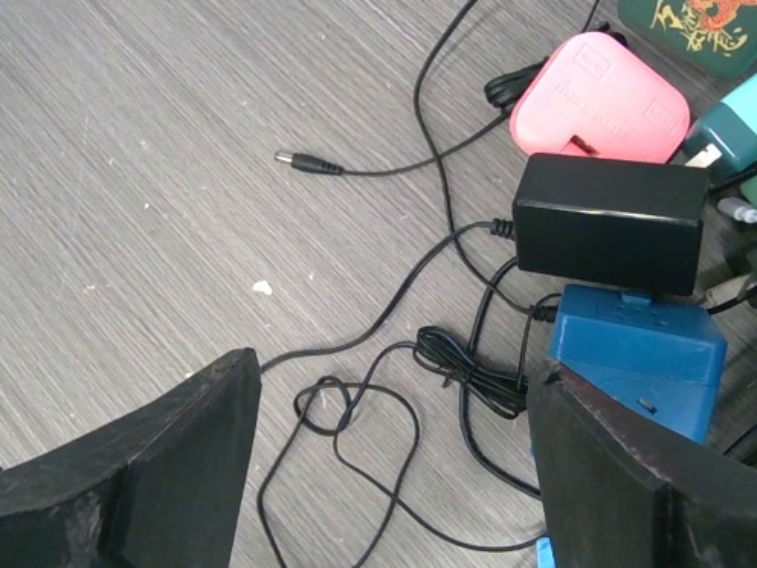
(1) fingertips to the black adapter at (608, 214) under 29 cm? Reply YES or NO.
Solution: YES.
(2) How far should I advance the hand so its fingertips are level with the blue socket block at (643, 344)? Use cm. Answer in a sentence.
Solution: Moving straight along its axis, the tool tip reaches the level of the blue socket block at (643, 344) after 5.2 cm.
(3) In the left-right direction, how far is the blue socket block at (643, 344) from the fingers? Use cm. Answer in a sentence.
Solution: Compared with the fingertips, the blue socket block at (643, 344) sits off to the side by 8.7 cm right.
